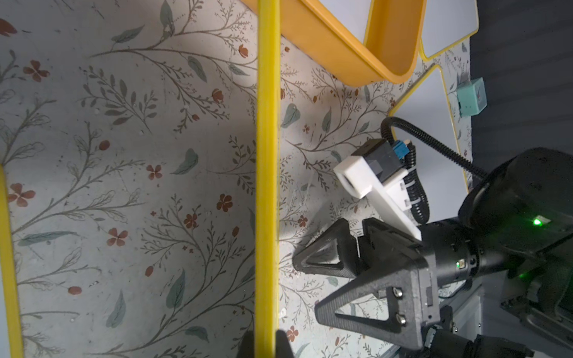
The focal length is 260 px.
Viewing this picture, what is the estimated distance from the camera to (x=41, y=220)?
0.156 m

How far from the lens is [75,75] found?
171mm

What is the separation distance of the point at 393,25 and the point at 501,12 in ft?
1.530

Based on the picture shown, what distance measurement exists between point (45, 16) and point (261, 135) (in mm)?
199

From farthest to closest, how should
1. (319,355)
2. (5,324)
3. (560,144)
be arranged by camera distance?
(560,144)
(319,355)
(5,324)

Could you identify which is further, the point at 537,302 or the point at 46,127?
the point at 537,302

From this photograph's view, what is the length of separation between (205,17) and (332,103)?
17.6 cm

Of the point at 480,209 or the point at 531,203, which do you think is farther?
the point at 480,209

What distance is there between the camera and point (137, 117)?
196 millimetres

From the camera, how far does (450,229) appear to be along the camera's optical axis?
24.6 cm

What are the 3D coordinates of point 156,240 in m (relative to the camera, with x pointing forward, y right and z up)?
(0.202, -0.107, -0.047)

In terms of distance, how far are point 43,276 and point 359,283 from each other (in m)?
0.220

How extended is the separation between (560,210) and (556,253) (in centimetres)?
5.6

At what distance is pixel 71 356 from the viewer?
0.162 metres

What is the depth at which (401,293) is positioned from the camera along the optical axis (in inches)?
7.45

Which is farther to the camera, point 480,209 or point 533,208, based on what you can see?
point 480,209

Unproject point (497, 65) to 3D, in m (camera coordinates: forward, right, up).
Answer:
(0.655, 0.473, 0.237)

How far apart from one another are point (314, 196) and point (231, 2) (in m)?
0.209

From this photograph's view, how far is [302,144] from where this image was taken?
311 millimetres

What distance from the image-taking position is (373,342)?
0.398 metres

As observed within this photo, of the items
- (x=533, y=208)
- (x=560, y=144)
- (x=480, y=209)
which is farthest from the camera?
(x=560, y=144)

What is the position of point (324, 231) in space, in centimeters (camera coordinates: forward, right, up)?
(30.3, 4.3, -5.7)

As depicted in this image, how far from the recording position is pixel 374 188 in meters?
0.228
